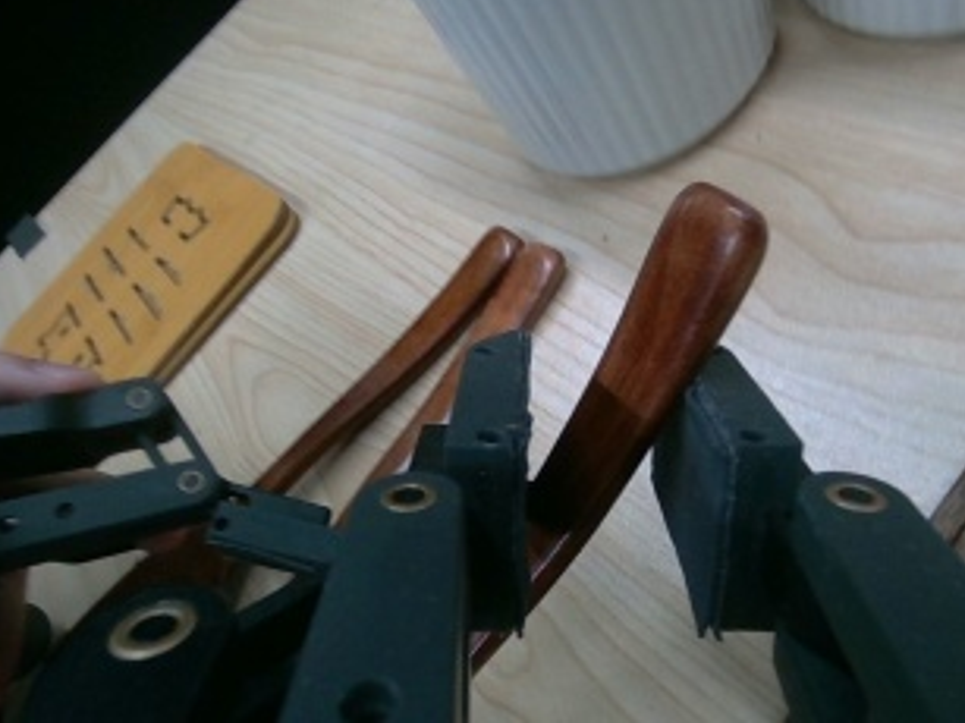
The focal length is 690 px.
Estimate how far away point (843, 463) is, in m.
0.131
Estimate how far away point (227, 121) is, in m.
0.361
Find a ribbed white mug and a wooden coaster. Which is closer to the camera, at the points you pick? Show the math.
Ribbed white mug: pixel (608, 55), depth ≈ 15.9 cm
Wooden coaster: pixel (193, 240), depth ≈ 29.1 cm
Depths: 15.9 < 29.1
Answer: ribbed white mug
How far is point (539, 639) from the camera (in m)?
0.142
